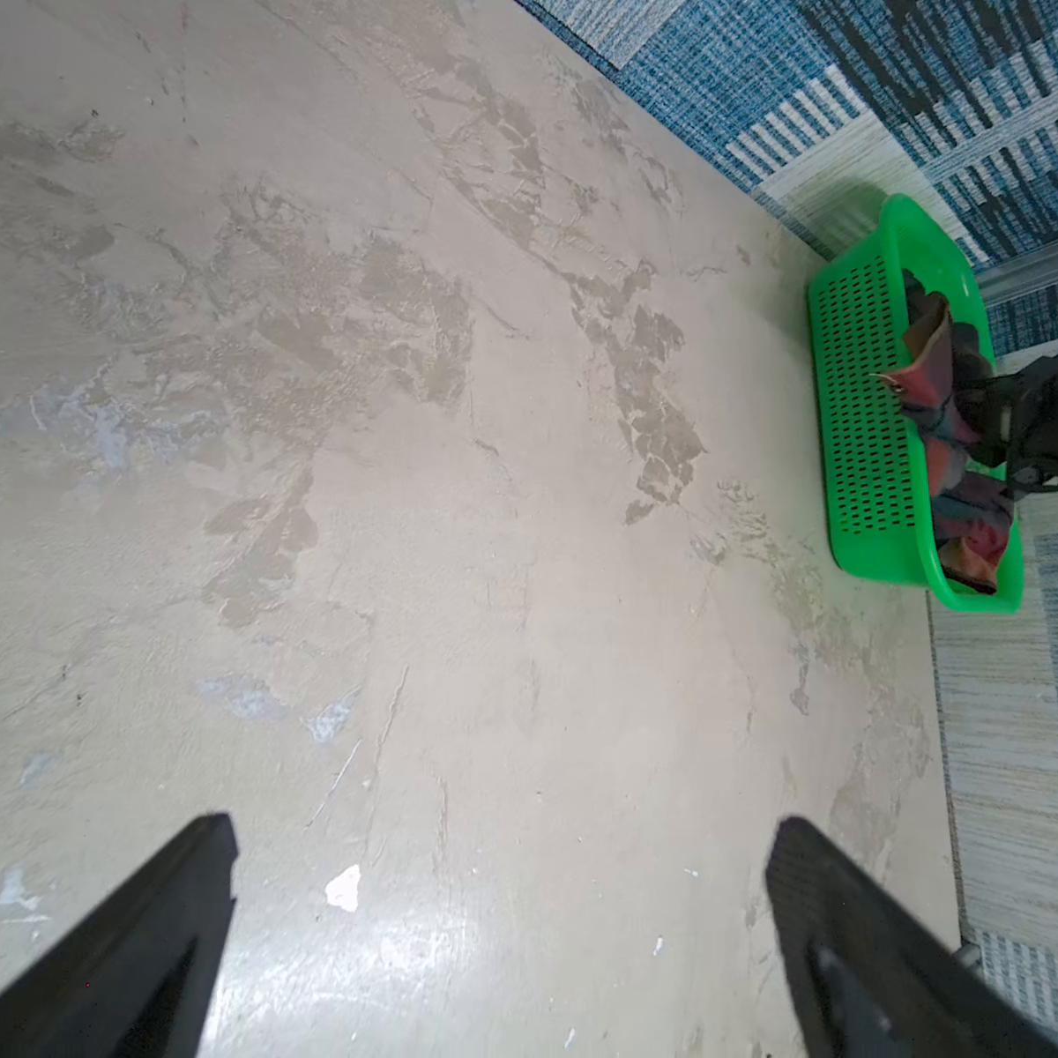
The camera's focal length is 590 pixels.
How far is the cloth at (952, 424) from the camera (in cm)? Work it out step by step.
True span ≈ 27.5 cm
Edge pixels: (904, 276), (998, 563)
Span in the image = √((998 - 904)² + (563 - 276)²) = 302 px
Depth = focal length × true span / span in the image = 590 × 27.5 / 302 = 53.7 cm
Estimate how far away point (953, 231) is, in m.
0.68
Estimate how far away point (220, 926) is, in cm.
8.7
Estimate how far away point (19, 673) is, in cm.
21.3
